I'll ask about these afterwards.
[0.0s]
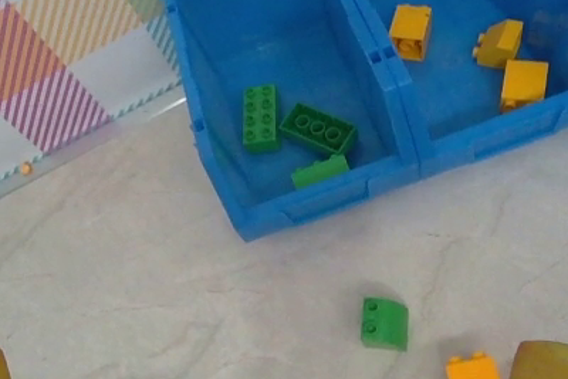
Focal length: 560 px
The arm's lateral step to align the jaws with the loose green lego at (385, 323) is 3.8 in to the right.
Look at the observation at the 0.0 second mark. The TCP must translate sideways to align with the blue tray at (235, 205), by 0.6 in to the left.
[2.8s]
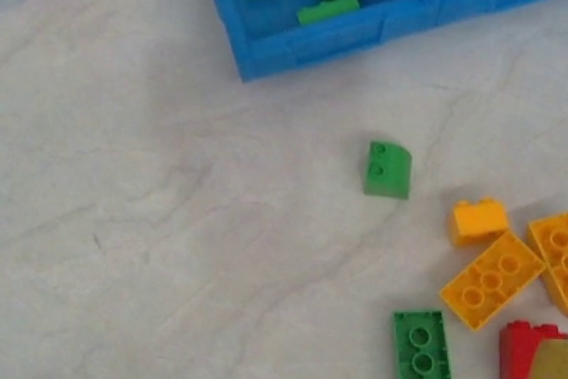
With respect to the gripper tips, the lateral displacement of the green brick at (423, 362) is 4.2 in to the right.
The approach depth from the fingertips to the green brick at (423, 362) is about 7.4 in.
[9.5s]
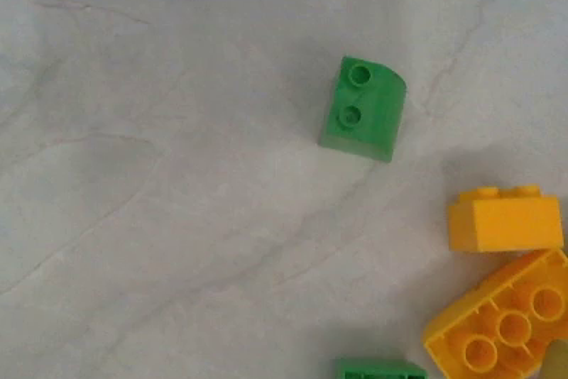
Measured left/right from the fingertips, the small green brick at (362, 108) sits 1.6 in to the right.
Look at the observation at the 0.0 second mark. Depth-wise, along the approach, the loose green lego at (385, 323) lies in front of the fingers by 9.6 in.
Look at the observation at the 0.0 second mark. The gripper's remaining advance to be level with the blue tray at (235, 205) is 12.0 in.
